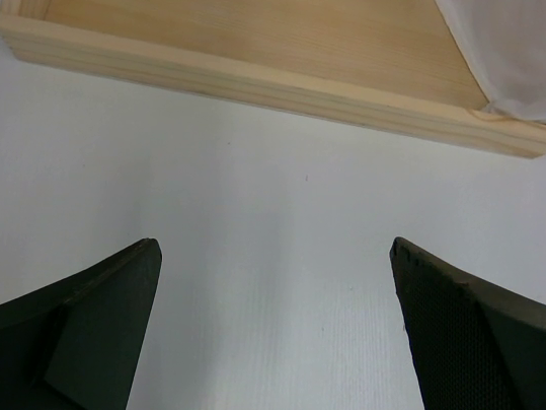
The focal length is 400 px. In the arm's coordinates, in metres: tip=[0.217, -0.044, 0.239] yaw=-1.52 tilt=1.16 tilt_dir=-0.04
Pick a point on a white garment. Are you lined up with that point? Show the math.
White garment: at (514, 8)
Spot straight below the gripper: (224, 284)
Error right in the picture ≈ 0.286 m
Error up in the picture ≈ 0.282 m
Picture right, in the arm's axes = (cos(yaw), sin(yaw)) = (cos(-1.52), sin(-1.52)) = (0.051, -0.999)
Picture up, in the arm's axes = (-sin(yaw), cos(yaw)) = (0.999, 0.051)
Move = error right · picture right + error up · picture up = 0.286 · (0.051, -0.999) + 0.282 · (0.999, 0.051) = (0.296, -0.271) m
New position = tip + move = (0.217, -0.044) + (0.296, -0.271) = (0.513, -0.315) m
Length of the move = √(0.296² + (-0.271)²) = 0.401 m
Lined up (within 0.02 m)? 0.401 ≥ 0.02, so no
